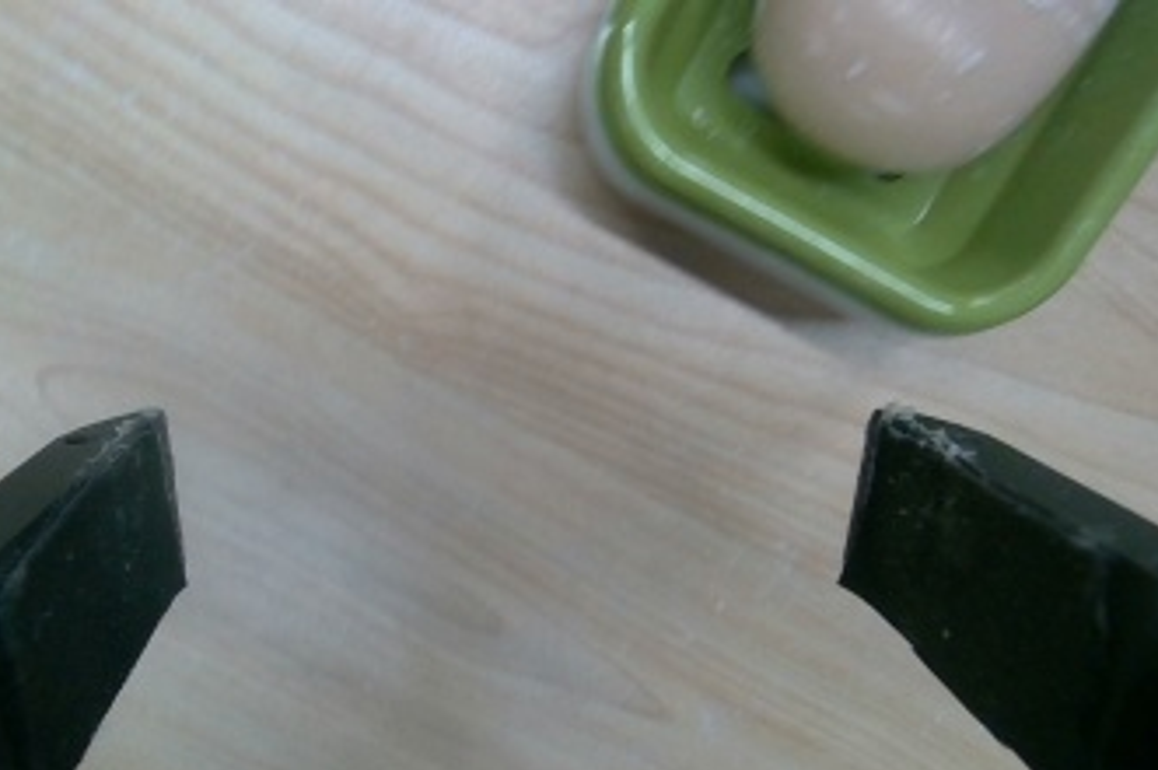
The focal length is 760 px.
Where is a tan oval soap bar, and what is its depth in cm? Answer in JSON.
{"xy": [907, 78], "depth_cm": 12.6}
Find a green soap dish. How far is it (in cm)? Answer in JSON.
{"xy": [949, 250], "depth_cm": 15.3}
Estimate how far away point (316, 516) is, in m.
0.184
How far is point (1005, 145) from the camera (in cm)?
14.9
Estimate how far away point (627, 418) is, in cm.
17.7
